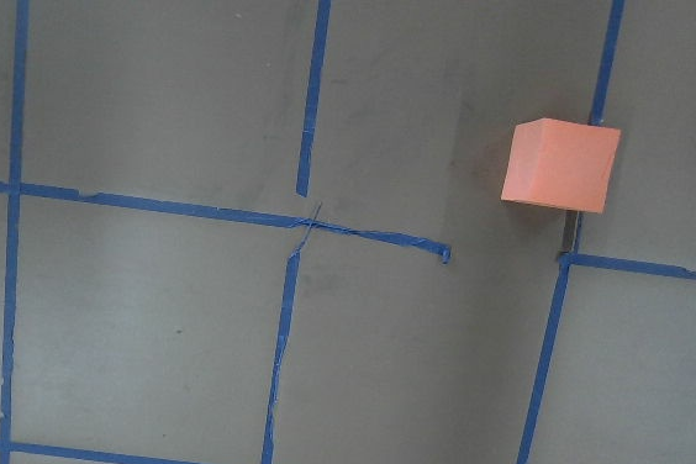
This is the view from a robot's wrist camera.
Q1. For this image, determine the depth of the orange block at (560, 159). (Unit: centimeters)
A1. It's roughly 42.7 centimeters from the lens.

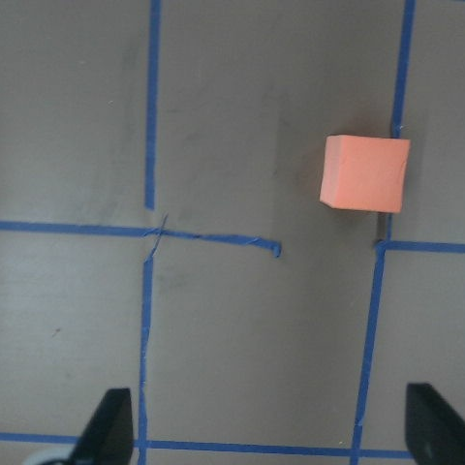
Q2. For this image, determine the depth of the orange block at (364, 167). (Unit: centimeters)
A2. It's roughly 38.4 centimeters from the lens.

